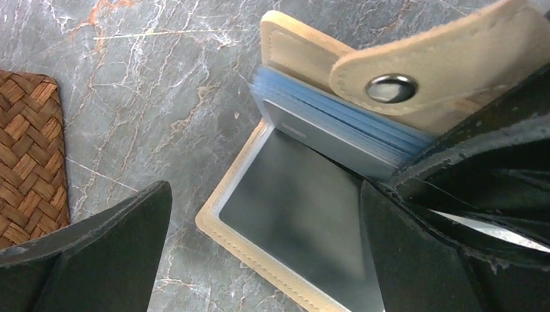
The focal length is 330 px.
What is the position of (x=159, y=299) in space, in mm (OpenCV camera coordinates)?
(-62, 77, 177)

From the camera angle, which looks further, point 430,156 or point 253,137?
point 253,137

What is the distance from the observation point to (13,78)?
0.163 meters

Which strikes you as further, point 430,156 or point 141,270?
point 141,270

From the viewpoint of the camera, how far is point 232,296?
0.558 feet

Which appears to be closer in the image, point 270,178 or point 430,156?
point 430,156

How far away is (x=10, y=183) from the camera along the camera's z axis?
15.3cm

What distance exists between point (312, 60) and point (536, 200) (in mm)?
59

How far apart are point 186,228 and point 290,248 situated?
0.056m

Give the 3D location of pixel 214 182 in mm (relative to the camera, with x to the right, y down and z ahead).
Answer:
(-31, 13, 172)

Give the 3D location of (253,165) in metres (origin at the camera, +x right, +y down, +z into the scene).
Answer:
(-0.011, 0.005, 0.165)

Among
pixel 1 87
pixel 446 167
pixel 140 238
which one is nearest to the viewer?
pixel 446 167

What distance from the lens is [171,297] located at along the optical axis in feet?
0.578

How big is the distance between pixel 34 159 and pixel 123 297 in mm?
110

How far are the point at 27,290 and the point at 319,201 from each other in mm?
120

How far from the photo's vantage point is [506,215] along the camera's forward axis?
8.5cm

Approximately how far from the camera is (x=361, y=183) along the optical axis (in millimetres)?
157

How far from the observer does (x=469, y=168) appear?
0.250 ft

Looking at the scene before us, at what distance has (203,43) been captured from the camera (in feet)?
0.567

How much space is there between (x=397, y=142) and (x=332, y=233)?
3.06 inches

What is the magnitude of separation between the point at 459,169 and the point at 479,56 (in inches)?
1.24

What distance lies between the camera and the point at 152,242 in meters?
0.125

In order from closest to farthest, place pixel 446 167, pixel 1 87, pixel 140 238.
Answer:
pixel 446 167
pixel 140 238
pixel 1 87
